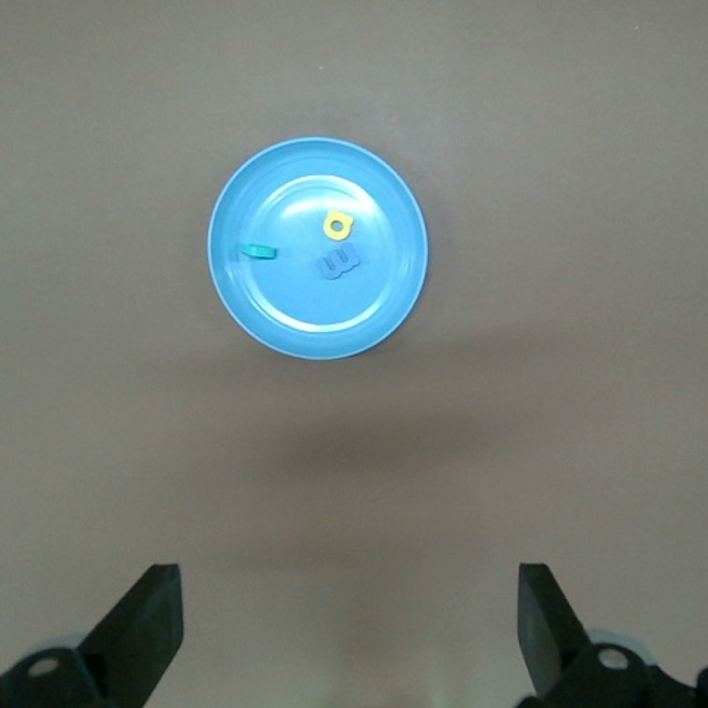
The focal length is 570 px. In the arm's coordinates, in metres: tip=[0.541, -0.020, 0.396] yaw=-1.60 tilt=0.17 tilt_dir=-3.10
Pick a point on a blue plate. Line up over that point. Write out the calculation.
Blue plate: pixel (319, 250)
Going straight down, the gripper lands at: (371, 322)
Gap right in the image ≈ -0.047 m
Gap up in the image ≈ 0.068 m
Image right, in the arm's axes = (cos(yaw), sin(yaw)) = (cos(-1.60), sin(-1.60)) = (-0.029, -1.000)
Image up, in the arm's axes = (-sin(yaw), cos(yaw)) = (1.000, -0.029)
Move = gap right × image right + gap up × image up = -0.047 × (-0.029, -1.000) + 0.068 × (1.000, -0.029) = (0.069, 0.045) m
Target = tip + move = (0.541, -0.020) + (0.069, 0.045) = (0.610, 0.025) m
Length of the move = √(0.069² + 0.045²) = 0.082 m
Lined up to begin with (within 0.02 m)? 0.082 ≥ 0.02, so no
